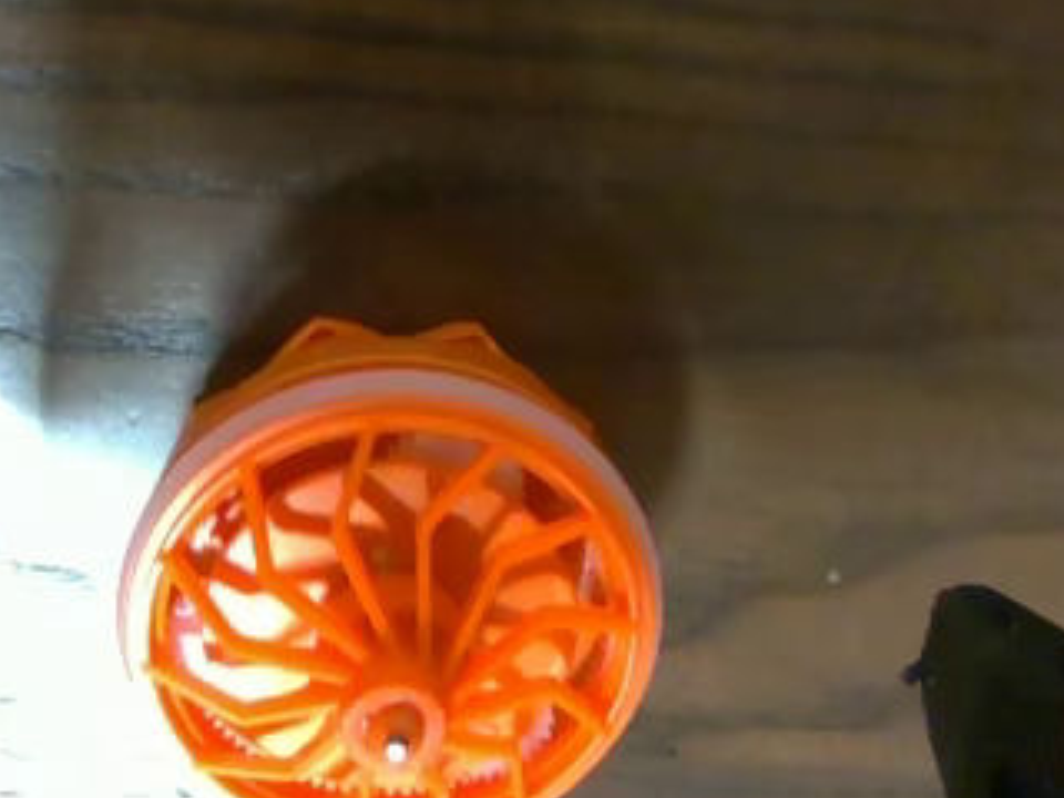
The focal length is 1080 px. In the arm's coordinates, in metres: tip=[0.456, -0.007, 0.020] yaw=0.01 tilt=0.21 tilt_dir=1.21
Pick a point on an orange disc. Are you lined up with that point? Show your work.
Orange disc: pixel (390, 586)
Where the gripper would land: (403, 660)
Gap right in the picture ≈ 0.000 m
Gap up in the picture ≈ 0.004 m
Picture right, in the arm's axes = (cos(yaw), sin(yaw)) = (cos(0.01), sin(0.01)) = (1.000, 0.010)
Picture up, in the arm's axes = (-sin(yaw), cos(yaw)) = (-0.010, 1.000)
Move = gap right · picture right + gap up · picture up = 0.000 · (1.000, 0.010) + 0.004 · (-0.010, 1.000) = (0.000, 0.004) m
Goal = tip + move = (0.456, -0.007) + (0.000, 0.004) = (0.456, -0.003) m
Length of the move = √(0.000² + 0.004²) = 0.004 m
Lined up (within 0.02 m)? 0.004 < 0.02, so yes
